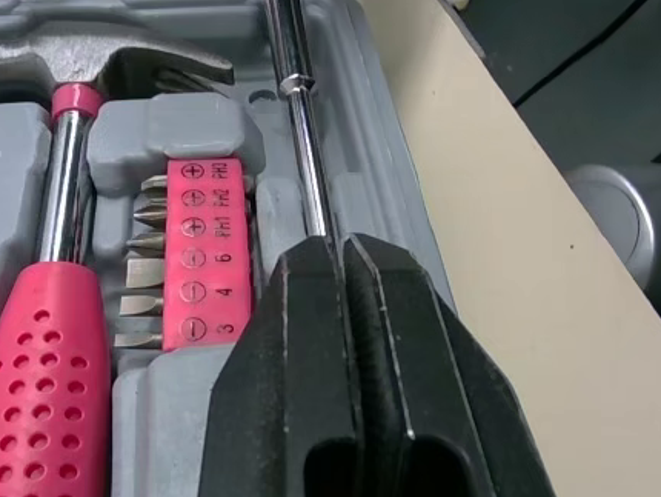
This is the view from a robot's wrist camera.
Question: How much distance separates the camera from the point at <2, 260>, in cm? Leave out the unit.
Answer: 11.3

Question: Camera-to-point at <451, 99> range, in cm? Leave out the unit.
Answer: 16.8

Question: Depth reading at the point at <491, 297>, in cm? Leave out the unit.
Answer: 12.6

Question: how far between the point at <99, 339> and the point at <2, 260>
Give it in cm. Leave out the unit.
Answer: 2.8

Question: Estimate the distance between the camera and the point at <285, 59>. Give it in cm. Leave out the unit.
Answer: 14.7

